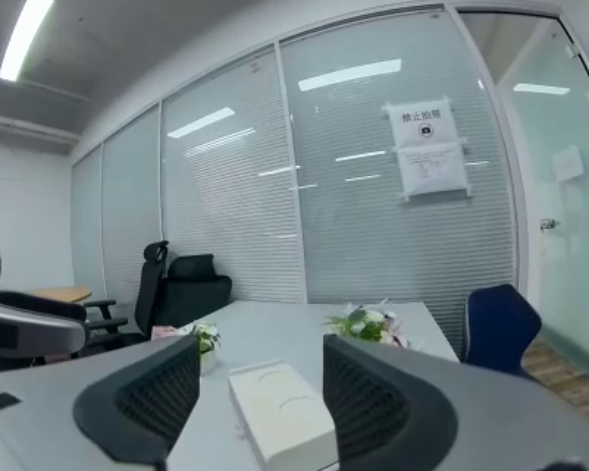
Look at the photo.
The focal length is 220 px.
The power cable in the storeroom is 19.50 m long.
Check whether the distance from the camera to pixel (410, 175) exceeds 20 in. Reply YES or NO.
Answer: YES
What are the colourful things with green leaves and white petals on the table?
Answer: Flowers
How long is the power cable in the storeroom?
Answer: 19.50 m
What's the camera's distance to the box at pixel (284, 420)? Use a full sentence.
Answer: Relative to the camera, the box at pixel (284, 420) sits at a depth of 12.0 in.
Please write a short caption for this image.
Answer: A gripper's view of an office table beside a glass partition.
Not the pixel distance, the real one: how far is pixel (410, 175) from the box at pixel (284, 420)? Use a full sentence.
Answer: A string stretched from pixel (410, 175) to the box at pixel (284, 420) would measure 42.5 in.
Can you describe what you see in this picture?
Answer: I see a pale table between my two dark gripper fingers, with a white box and flowers on it, and office chairs in front of a glass partition with blinds.
